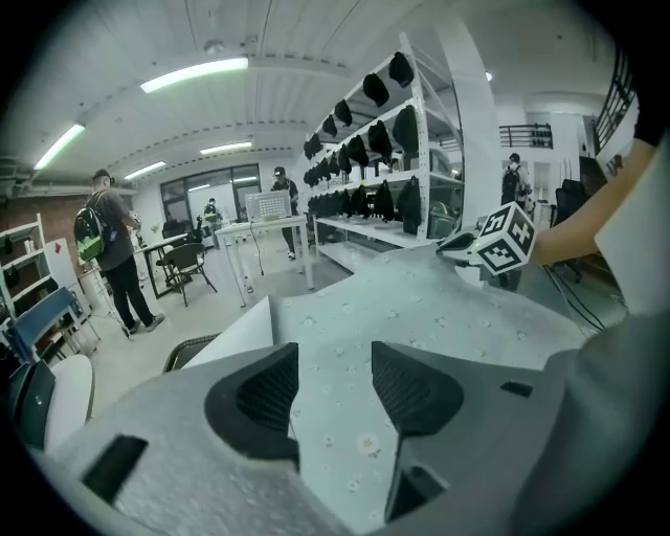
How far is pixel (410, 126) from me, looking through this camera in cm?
63 centimeters
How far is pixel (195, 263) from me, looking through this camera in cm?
151 centimeters
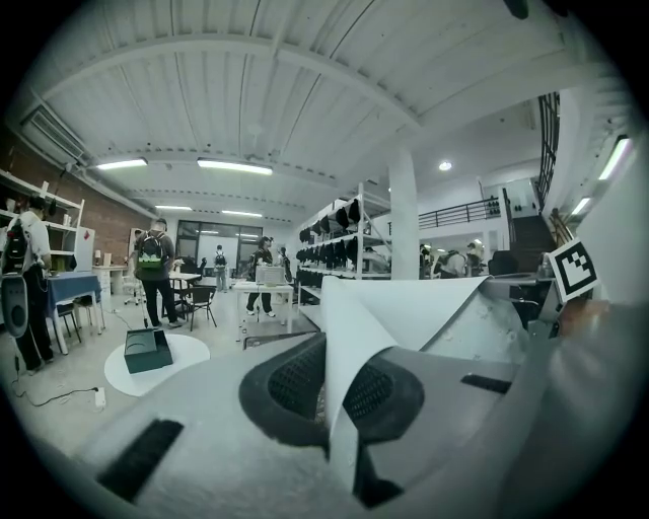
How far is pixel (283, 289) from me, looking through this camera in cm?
209 centimeters
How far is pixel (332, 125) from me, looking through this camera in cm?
166 centimeters
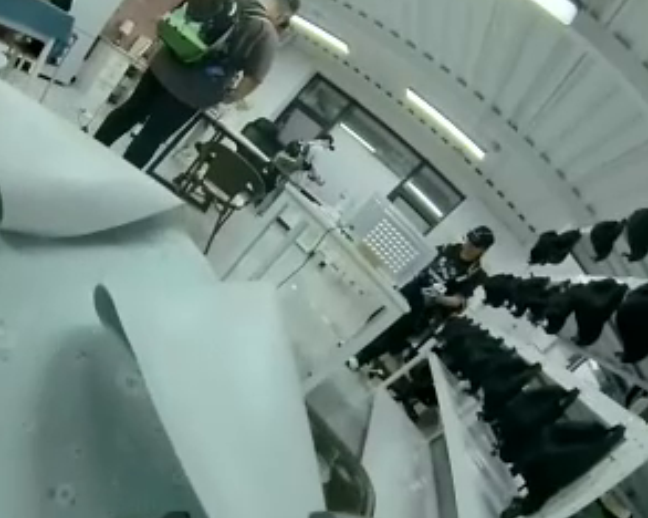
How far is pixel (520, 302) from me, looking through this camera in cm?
168 centimeters
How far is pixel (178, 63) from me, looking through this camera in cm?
179 centimeters
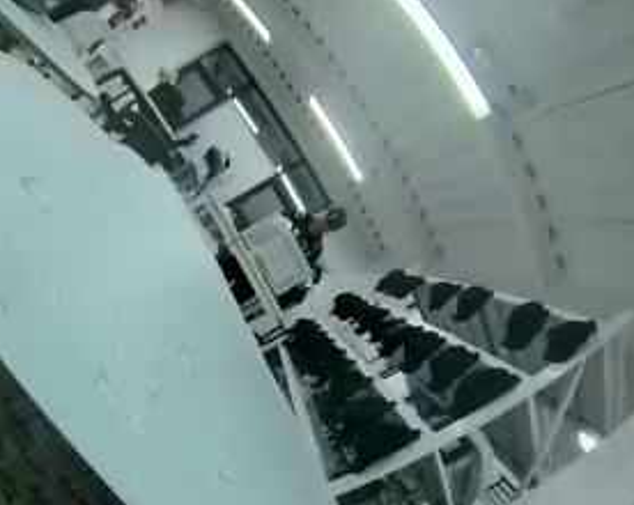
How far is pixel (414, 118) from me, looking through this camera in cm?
384 centimeters
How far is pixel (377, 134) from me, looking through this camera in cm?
465 centimeters
